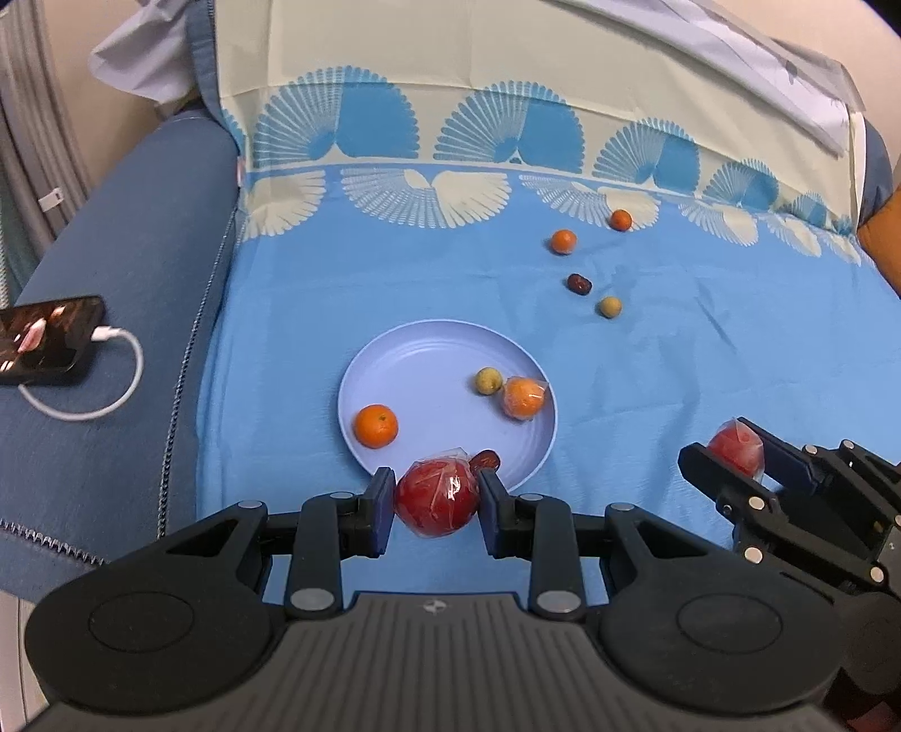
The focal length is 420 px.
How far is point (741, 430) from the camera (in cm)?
15.5
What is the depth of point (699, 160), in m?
0.666
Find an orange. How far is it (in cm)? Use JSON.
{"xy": [377, 423], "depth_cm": 34.6}
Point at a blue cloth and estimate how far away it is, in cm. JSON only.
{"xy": [151, 240], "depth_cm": 32.6}
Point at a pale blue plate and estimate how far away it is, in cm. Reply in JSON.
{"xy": [420, 367], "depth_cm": 41.4}
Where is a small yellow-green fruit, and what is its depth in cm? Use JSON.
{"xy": [489, 379], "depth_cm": 39.1}
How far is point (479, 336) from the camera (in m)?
0.428
